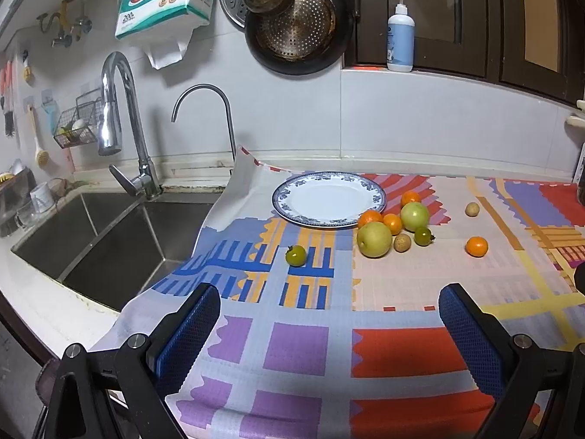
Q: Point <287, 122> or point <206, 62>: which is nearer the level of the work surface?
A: point <287, 122>
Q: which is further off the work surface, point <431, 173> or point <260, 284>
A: point <431, 173>
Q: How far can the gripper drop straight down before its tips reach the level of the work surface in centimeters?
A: 15.2 centimetres
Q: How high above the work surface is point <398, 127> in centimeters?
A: 12.2 centimetres
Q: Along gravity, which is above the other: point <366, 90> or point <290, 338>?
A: point <366, 90>
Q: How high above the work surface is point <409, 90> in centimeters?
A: 21.0 centimetres
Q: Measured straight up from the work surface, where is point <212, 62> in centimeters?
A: 29.1 centimetres
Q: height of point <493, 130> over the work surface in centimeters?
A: 14.0 centimetres
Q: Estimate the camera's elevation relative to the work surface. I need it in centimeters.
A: 24.8 centimetres
